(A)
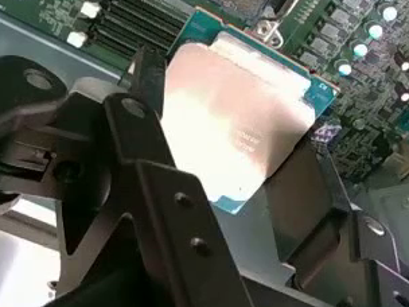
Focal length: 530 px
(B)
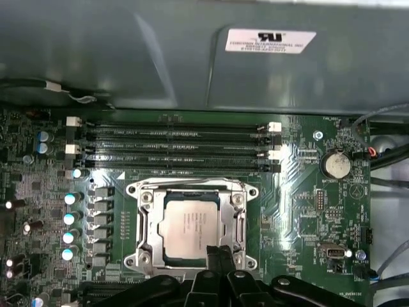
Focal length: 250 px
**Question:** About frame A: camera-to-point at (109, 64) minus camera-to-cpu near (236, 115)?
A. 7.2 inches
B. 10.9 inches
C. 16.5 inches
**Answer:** A. 7.2 inches

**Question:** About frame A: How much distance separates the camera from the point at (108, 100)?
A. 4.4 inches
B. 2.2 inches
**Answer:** A. 4.4 inches

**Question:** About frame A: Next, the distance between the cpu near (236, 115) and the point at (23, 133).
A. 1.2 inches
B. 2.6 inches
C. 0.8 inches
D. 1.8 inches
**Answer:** B. 2.6 inches

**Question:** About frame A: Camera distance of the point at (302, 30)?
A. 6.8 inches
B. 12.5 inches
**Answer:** B. 12.5 inches

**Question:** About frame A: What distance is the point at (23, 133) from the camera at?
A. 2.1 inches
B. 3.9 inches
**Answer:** B. 3.9 inches

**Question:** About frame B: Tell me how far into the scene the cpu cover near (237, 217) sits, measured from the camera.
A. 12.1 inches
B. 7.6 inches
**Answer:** B. 7.6 inches

